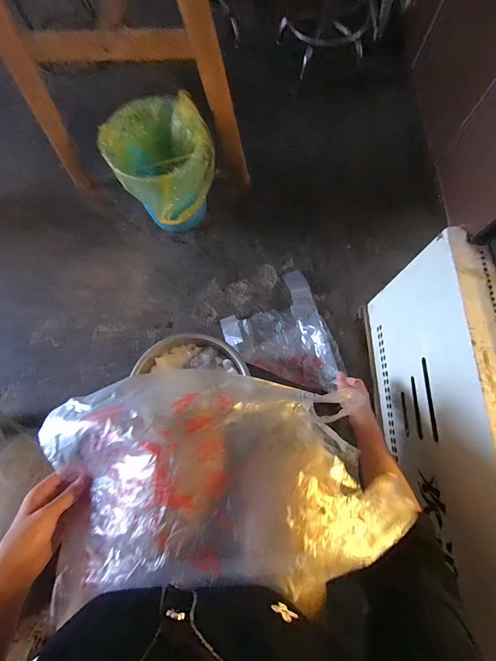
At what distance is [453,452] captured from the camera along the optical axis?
501 mm

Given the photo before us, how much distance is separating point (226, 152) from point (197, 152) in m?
0.148

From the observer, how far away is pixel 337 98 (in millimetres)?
1096

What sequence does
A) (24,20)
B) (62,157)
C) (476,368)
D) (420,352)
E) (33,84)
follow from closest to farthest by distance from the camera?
(476,368), (420,352), (33,84), (62,157), (24,20)

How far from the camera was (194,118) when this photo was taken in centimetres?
72.9

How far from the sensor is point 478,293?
469mm

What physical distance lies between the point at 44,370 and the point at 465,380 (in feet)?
3.411

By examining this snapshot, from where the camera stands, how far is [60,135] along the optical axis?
86.1 centimetres

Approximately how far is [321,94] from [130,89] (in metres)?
0.675

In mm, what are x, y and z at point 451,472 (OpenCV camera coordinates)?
(341, 237, 507)

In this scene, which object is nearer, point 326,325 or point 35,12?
point 326,325

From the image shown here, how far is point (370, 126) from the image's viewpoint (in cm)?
111.1

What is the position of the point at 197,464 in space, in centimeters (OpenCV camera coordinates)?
(-5.7, 15.1, 34.2)

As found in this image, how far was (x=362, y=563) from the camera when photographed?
1.086ft

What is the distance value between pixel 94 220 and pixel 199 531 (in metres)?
1.186

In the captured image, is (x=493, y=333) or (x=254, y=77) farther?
(x=254, y=77)

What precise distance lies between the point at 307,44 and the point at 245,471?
1292 mm

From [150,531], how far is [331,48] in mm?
1401

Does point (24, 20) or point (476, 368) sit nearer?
point (476, 368)

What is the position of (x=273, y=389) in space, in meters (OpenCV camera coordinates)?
(0.040, 0.091, 0.468)

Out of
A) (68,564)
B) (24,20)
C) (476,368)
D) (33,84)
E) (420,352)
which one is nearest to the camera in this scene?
(68,564)

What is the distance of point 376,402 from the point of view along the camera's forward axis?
0.810 meters

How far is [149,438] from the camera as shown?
14.25 inches
